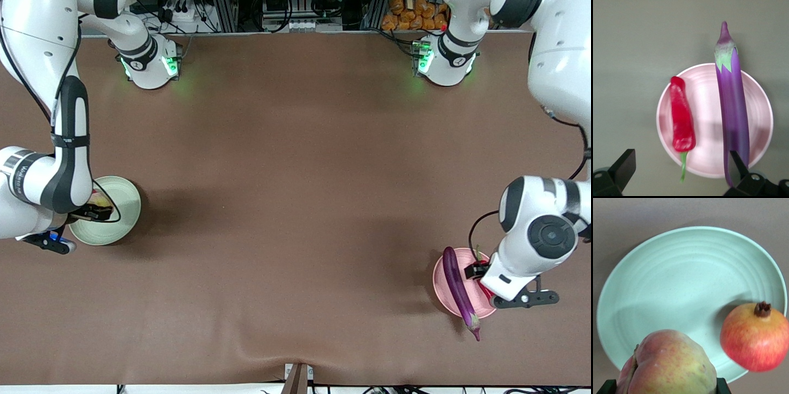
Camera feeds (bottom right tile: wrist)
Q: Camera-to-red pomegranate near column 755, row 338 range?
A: Somewhere near 20.2cm.
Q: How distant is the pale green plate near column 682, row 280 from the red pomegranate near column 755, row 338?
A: Best guess: 10.2cm.
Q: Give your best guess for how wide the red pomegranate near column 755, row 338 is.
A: It's about 7.4cm across.
